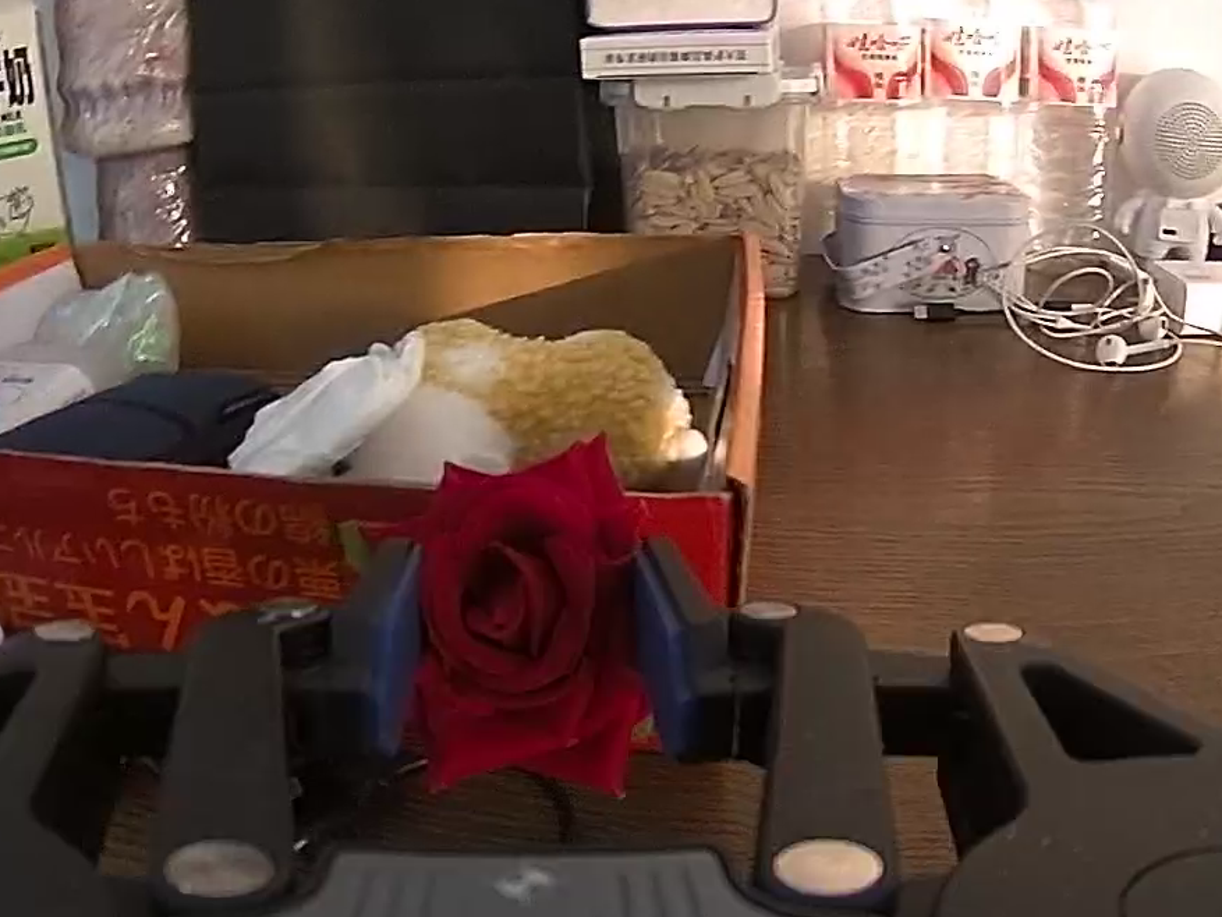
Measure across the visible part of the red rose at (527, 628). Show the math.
True size ≈ 4.4 cm
Edge pixels: (523, 771), (533, 466)
Size in pixels = sqrt((533 - 523)^2 + (771 - 466)^2) = 305 px
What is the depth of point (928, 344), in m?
0.479
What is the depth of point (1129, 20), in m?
0.561
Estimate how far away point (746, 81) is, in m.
0.512
